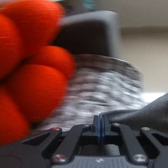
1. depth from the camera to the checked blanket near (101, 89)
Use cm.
~31.5 cm
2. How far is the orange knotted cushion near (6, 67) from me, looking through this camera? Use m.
~0.202 m
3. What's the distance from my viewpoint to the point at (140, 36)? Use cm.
~155.3 cm
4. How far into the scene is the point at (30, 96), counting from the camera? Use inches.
~9.3 in
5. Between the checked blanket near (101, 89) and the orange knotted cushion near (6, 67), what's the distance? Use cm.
~20.9 cm
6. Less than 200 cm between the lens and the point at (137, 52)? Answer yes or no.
yes
